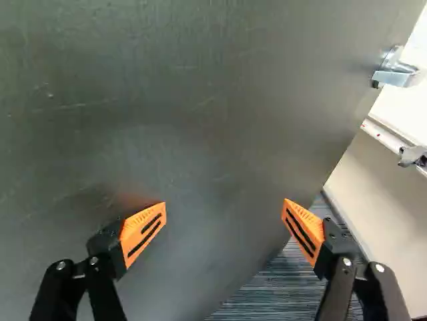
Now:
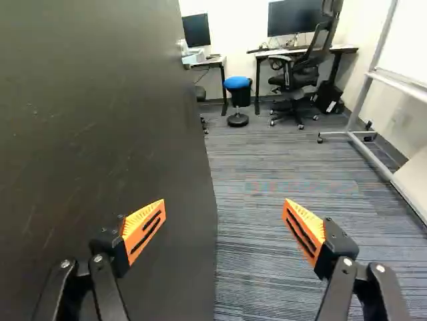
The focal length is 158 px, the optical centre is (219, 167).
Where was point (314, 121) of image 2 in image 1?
hidden
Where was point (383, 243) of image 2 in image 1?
hidden
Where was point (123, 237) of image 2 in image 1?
on the gripper
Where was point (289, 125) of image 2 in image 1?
hidden
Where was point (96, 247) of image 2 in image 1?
on the gripper
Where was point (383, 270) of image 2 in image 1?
on the gripper
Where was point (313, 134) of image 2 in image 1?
hidden
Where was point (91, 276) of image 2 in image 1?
on the gripper
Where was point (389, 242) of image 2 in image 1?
hidden
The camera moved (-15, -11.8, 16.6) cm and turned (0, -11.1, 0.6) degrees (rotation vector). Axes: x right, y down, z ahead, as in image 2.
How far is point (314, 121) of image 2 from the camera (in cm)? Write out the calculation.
Match in image 1: hidden, so can't triangulate
Depth by eye ≈ 210.4 cm
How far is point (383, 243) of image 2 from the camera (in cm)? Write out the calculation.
Match in image 1: hidden, so can't triangulate
Depth by eye ≈ 90.6 cm
